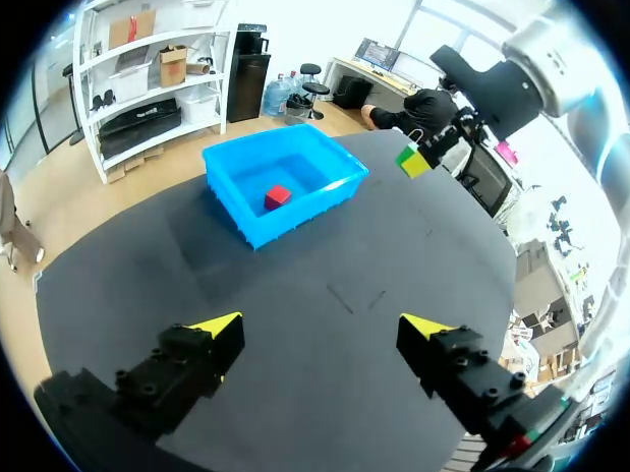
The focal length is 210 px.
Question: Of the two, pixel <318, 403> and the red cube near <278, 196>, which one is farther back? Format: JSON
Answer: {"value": "red cube near <278, 196>"}

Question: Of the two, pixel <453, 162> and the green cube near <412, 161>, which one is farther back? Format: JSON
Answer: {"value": "pixel <453, 162>"}

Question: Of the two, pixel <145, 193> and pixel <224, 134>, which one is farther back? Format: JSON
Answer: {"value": "pixel <224, 134>"}

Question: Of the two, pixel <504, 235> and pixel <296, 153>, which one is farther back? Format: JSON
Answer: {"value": "pixel <504, 235>"}

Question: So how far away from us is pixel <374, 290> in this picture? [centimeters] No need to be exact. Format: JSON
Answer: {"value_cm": 30}

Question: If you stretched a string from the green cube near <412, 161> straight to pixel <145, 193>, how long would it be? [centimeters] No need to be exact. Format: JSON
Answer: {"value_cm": 152}

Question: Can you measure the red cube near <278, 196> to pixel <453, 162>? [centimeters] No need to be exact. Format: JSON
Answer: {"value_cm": 294}

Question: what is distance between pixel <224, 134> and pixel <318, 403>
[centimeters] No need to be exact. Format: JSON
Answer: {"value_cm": 193}

